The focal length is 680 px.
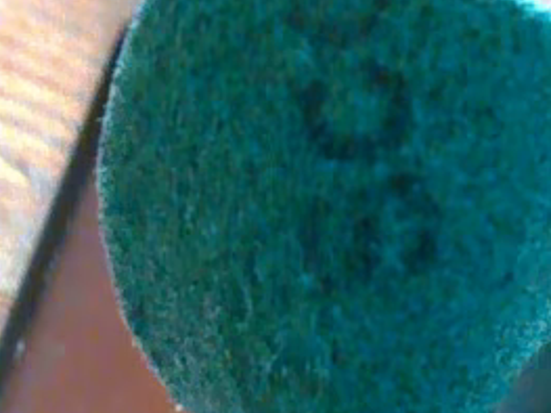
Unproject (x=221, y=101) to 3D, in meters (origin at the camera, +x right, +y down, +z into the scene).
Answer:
(-0.005, -0.010, 0.068)

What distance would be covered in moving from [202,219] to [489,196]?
0.094 feet

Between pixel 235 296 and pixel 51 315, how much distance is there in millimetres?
252

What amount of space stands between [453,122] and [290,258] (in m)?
0.020

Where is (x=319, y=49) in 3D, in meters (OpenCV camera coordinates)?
(0.004, -0.015, 0.064)

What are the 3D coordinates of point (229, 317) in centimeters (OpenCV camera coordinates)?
(-0.4, 1.1, 6.9)

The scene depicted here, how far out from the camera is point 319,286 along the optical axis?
65mm

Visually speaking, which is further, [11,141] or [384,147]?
[11,141]

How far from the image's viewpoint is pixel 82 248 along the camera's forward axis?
1.014 feet

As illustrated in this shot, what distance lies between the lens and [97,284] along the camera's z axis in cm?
30.9

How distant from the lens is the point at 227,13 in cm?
6.7

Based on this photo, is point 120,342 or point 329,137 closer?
point 329,137

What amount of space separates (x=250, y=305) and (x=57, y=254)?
255 mm

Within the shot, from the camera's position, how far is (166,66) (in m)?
0.071

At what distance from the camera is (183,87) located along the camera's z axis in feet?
0.230

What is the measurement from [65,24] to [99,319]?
0.451 ft

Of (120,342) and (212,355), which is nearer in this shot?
(212,355)

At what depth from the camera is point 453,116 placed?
0.062 metres

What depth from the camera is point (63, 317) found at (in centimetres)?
30.2

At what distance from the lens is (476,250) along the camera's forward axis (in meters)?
0.063
